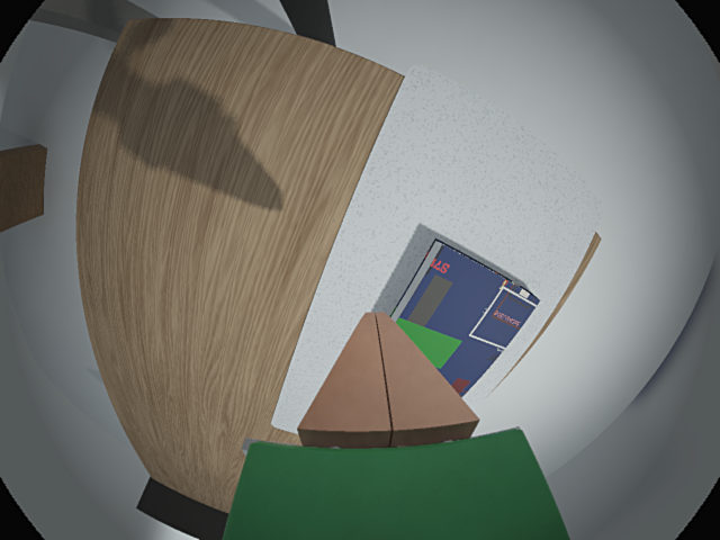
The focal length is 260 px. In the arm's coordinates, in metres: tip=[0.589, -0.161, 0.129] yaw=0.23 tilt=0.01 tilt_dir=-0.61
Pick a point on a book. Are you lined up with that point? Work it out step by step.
Book: pixel (461, 314)
Spot straight below the gripper: (368, 265)
Offset right in the picture ≈ 0.096 m
Offset up in the picture ≈ -0.045 m
Picture right, in the arm's axes = (cos(yaw), sin(yaw)) = (cos(0.23), sin(0.23)) = (0.974, 0.228)
Picture up, in the arm's axes = (-sin(yaw), cos(yaw)) = (-0.228, 0.974)
Move = offset right * picture right + offset up * picture up = 0.096 * (0.974, 0.228) + (-0.045) * (-0.228, 0.974) = (0.104, -0.022) m
Target = tip + move = (0.589, -0.161) + (0.104, -0.022) = (0.693, -0.183) m
Length of the move = sqrt(0.104^2 + (-0.022)^2) = 0.106 m
Lined up (within 0.02 m)? 0.106 >= 0.02, so no
